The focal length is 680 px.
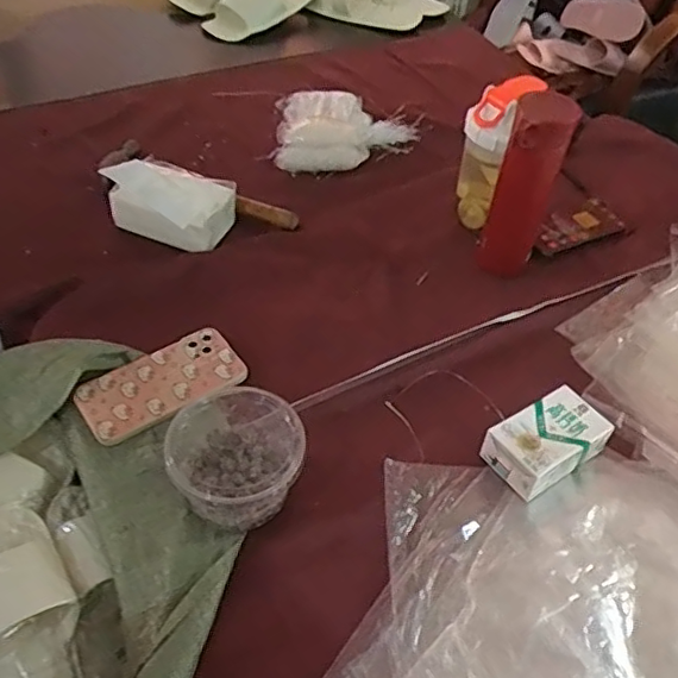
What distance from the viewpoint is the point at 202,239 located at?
0.821 metres

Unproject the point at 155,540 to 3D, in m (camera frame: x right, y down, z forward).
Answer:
(-0.157, 0.172, 0.583)

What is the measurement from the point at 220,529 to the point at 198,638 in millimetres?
95

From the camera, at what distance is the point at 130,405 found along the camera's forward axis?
66.3 centimetres

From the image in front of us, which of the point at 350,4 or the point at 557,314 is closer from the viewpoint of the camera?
the point at 557,314

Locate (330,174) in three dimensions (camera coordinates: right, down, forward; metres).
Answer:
(-0.012, -0.230, 0.954)

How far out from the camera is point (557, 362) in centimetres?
74.9

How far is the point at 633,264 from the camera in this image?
84.8cm

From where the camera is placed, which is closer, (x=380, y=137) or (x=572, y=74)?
(x=380, y=137)

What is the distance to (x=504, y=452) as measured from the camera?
0.636 metres

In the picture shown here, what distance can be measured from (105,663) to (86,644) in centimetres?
2.3

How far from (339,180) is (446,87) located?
42.7 cm

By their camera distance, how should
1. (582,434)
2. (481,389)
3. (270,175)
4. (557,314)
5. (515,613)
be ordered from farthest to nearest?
(270,175)
(557,314)
(481,389)
(582,434)
(515,613)

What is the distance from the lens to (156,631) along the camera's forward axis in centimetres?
52.2

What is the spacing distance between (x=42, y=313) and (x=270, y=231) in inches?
11.18

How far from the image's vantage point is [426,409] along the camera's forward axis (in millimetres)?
691

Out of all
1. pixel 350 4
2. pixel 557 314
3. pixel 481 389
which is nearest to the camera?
pixel 481 389

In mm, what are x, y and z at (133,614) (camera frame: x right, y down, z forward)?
(-166, 222, 551)

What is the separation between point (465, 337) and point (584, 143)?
1.589ft

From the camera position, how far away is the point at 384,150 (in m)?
1.008

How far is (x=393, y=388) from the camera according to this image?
2.293 feet

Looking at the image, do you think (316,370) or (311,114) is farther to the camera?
(311,114)

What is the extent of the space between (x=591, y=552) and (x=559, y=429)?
0.367 feet
